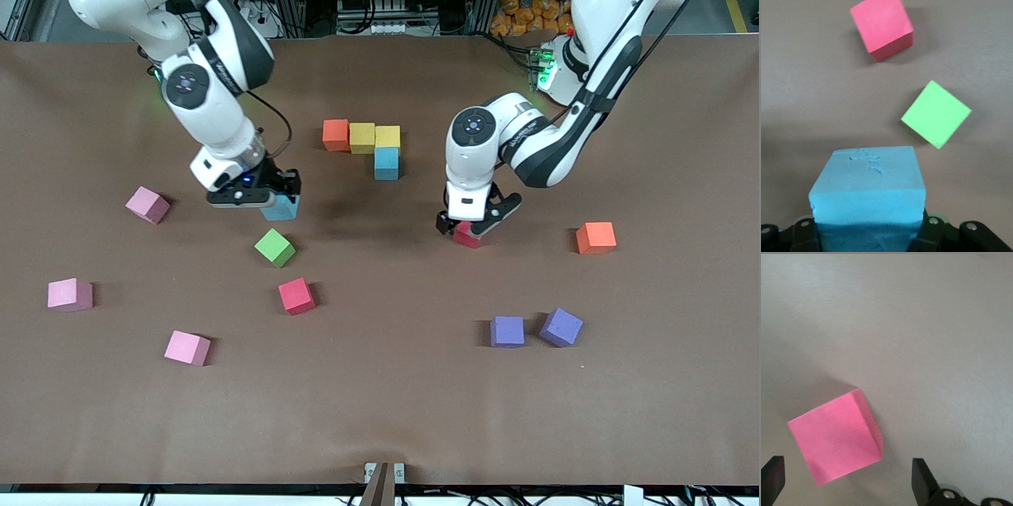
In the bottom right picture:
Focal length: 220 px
left-right and up-down from the tool axis to the red block at [835, 443]: left by 1.1 centimetres, up by 1.6 centimetres
depth reading for the red block at [835, 443]: 17.3 centimetres
